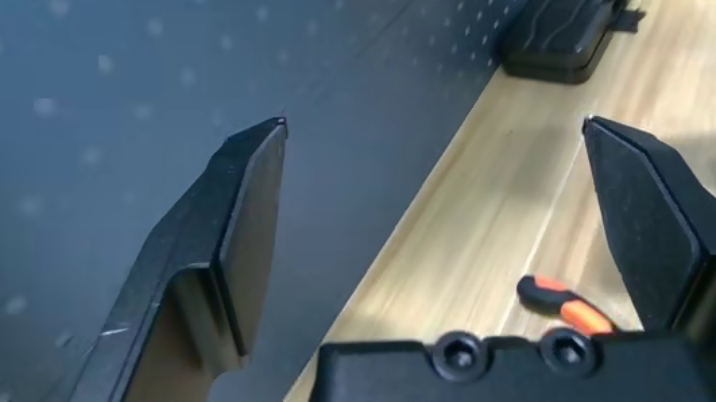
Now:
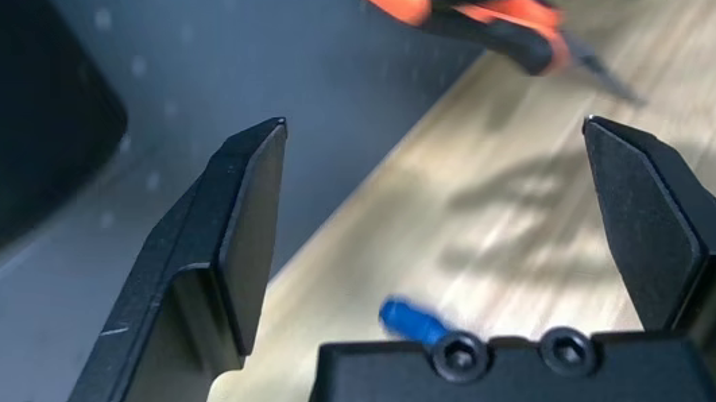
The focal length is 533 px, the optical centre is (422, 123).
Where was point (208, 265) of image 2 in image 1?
on the gripper
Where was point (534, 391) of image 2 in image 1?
on the gripper
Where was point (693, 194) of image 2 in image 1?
on the gripper
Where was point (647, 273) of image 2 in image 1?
on the gripper
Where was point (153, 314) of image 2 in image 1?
on the gripper
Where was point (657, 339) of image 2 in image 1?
on the gripper
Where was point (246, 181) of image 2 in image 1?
on the gripper
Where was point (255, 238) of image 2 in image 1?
on the gripper
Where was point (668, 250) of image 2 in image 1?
on the gripper
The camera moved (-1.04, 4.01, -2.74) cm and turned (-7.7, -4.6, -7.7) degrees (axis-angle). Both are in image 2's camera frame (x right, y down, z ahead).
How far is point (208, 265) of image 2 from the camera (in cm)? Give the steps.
Match in image 1: it moves with the camera, so can't triangulate
Depth ≈ 8.0 cm
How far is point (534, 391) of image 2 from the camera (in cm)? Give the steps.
Match in image 1: it moves with the camera, so can't triangulate
Depth ≈ 5.6 cm
